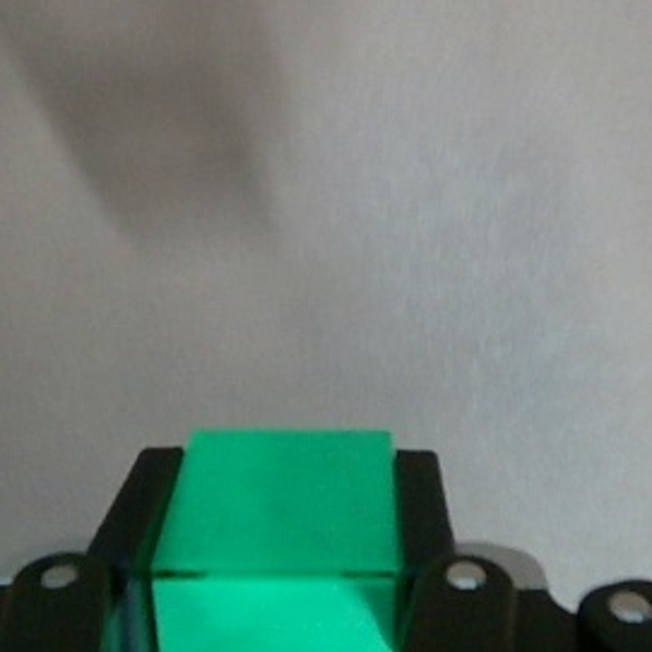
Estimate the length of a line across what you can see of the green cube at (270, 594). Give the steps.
Real span ≈ 3.2 cm
Opposite edges: (152, 594), (402, 594)
Apparent span = 402 - 152 = 250 px
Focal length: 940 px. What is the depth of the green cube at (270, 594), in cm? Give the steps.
Distance from the camera = focal length × real span / apparent span = 940 × 3.2 / 250 = 12.0 cm
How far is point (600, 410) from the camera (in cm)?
24.6
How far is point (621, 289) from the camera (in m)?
0.232
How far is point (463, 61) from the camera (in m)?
0.206
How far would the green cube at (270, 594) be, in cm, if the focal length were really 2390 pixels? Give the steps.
Distance from the camera = focal length × real span / apparent span = 2390 × 3.2 / 250 = 30.6 cm
